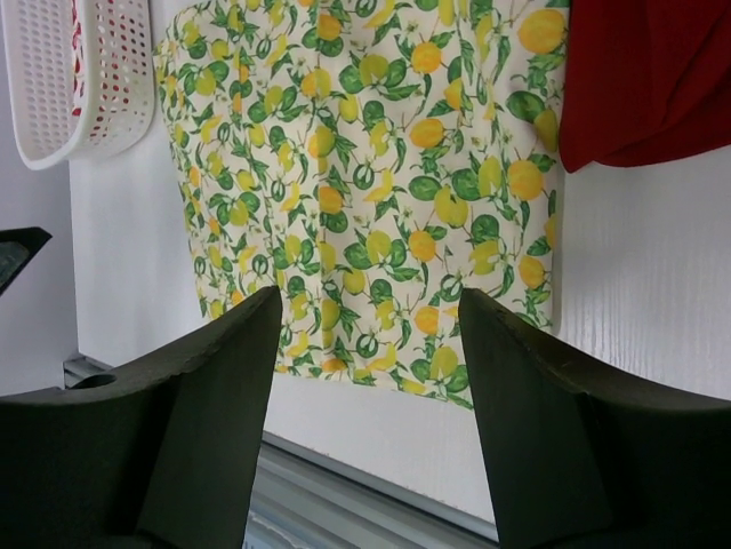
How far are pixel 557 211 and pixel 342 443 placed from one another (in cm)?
25.3

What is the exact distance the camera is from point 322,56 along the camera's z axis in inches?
14.50

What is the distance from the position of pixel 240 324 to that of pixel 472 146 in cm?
22.9

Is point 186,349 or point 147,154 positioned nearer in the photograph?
point 186,349

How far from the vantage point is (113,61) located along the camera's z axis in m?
0.474

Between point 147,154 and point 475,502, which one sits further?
point 147,154

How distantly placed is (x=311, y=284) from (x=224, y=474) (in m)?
0.289

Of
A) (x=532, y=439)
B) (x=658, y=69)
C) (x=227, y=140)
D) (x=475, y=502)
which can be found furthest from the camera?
(x=227, y=140)

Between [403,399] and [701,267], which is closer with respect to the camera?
[701,267]

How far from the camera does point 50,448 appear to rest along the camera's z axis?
4.9cm

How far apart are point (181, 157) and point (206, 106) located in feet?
0.209

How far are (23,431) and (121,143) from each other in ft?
1.795

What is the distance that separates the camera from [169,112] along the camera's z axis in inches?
18.90

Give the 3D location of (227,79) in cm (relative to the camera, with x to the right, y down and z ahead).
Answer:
(-14.4, -15.6, 43.5)

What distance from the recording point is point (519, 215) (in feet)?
0.907

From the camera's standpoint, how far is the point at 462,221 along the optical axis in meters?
0.302

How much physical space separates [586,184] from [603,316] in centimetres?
7.6

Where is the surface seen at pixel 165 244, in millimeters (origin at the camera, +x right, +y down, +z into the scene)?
(-254, 0, 532)

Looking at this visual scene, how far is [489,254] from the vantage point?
0.952ft

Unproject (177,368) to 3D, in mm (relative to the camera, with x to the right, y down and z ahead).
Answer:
(-36, 22, 78)

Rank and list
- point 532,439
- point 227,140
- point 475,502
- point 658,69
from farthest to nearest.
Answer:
point 227,140 > point 475,502 > point 658,69 > point 532,439

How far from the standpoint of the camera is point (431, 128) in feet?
1.039

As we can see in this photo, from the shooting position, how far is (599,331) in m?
0.256
